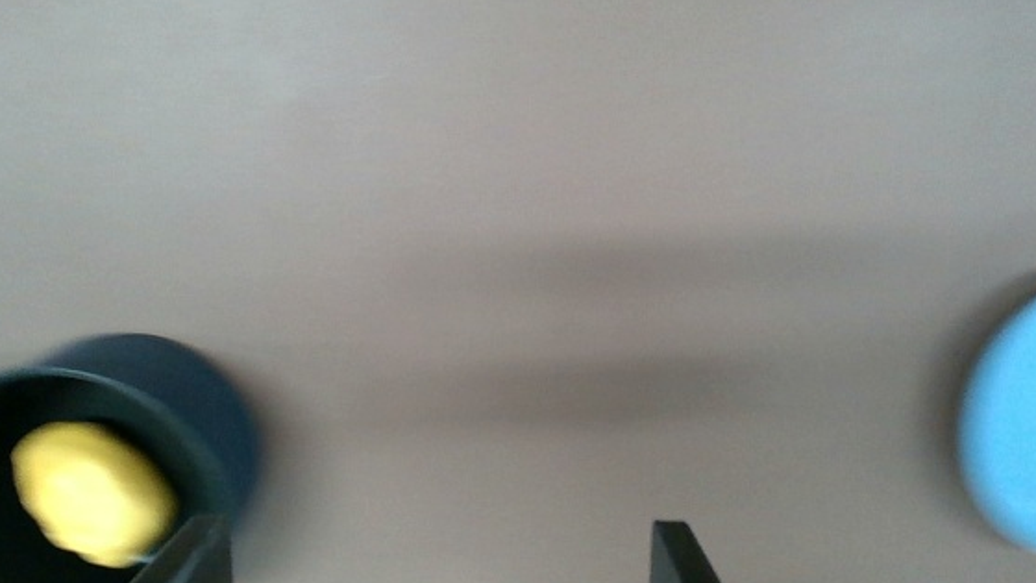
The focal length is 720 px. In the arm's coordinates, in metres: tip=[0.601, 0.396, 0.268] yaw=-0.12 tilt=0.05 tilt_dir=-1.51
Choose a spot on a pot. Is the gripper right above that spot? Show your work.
Pot: pixel (213, 406)
Spot straight below the gripper: (468, 303)
Error right in the picture ≈ -0.141 m
Error up in the picture ≈ -0.048 m
Picture right, in the arm's axes = (cos(yaw), sin(yaw)) = (cos(-0.12), sin(-0.12)) = (0.993, -0.120)
Picture up, in the arm's axes = (-sin(yaw), cos(yaw)) = (0.120, 0.993)
Move = error right × picture right + error up × picture up = -0.141 × (0.993, -0.120) + (-0.048) × (0.120, 0.993) = (-0.146, -0.031) m
New position = tip + move = (0.601, 0.396) + (-0.146, -0.031) = (0.455, 0.365) m
Length of the move = √((-0.146)² + (-0.031)²) = 0.149 m
Lined up (within 0.02 m)? 0.149 ≥ 0.02, so no
